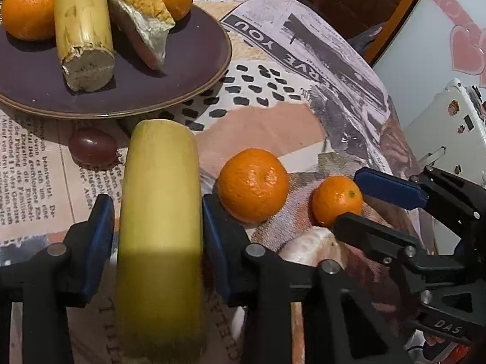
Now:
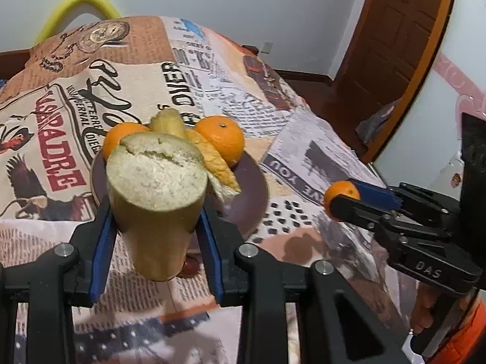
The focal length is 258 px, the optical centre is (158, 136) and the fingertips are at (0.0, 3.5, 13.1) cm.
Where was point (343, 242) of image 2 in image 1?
[348, 132]
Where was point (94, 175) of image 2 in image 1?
out of view
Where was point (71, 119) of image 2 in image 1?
out of view
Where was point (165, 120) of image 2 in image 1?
out of view
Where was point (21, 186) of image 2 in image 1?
out of view
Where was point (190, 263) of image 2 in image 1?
[102, 142]
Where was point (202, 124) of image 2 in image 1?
out of view
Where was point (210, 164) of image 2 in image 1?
out of view
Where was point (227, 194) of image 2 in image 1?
[155, 31]
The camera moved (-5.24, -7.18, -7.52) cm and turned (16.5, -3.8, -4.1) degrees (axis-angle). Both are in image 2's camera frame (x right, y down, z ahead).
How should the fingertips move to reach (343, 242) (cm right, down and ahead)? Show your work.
Match in image 1: (348, 132)
Lens distortion: too large to triangulate
Depth by eye ≈ 23.1 cm
Right of the camera ≈ 22.2 cm
Down from the camera ≈ 12.7 cm
Offset = (right, down, depth) − fingertips = (22.2, 12.7, 23.1) − (0.0, 3.5, 13.1) = (22.2, 9.2, 10.0) cm
Between the fingers? no
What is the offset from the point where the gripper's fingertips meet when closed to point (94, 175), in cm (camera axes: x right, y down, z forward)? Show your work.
Match in image 1: out of view, so can't triangulate
Depth by eye ≈ 25.9 cm
Right of the camera ≈ -6.6 cm
Down from the camera ≈ 4.1 cm
Offset = (right, down, depth) − fingertips = (-6.6, 4.1, 25.9) − (0.0, 3.5, 13.1) = (-6.6, 0.6, 12.8) cm
Between the fingers? no
